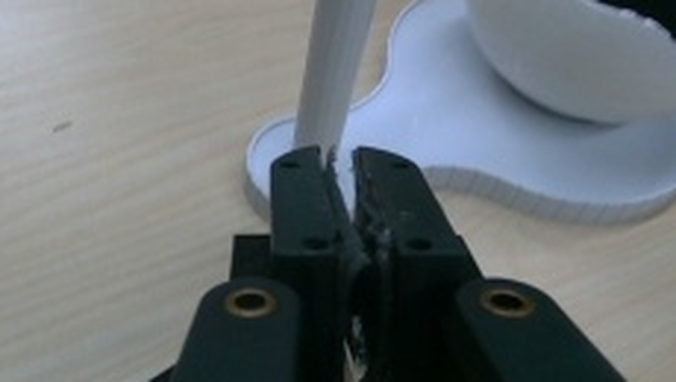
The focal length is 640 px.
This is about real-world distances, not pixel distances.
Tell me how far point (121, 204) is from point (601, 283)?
0.207 metres

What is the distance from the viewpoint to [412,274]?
80mm

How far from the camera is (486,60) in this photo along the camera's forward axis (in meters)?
0.340

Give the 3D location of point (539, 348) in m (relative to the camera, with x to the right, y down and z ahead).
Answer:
(0.020, 0.016, 0.067)

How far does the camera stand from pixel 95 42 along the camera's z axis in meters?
0.325

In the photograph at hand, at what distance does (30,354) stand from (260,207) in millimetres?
104

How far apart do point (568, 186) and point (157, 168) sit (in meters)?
0.186

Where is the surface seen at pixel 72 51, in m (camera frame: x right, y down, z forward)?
(-0.139, -0.073, 0.319)

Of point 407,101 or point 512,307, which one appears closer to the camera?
point 512,307

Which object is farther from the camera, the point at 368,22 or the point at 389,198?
the point at 368,22

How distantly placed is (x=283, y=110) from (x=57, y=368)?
158 mm

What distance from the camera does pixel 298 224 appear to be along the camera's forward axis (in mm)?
88

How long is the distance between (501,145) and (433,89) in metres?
0.044

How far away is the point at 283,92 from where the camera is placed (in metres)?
0.324

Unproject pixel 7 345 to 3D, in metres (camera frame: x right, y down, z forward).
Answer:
(-0.120, 0.056, 0.224)

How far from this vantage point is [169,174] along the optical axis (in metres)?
0.282

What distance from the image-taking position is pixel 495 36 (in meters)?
0.298

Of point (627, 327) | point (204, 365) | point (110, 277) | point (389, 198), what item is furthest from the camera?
point (627, 327)

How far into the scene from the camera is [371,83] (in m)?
0.338

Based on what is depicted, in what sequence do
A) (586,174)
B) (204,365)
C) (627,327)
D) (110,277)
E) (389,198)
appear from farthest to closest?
1. (586,174)
2. (627,327)
3. (110,277)
4. (389,198)
5. (204,365)

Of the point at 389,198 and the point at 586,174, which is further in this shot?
the point at 586,174

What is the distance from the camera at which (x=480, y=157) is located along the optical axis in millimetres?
298

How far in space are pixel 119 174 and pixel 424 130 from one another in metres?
0.141
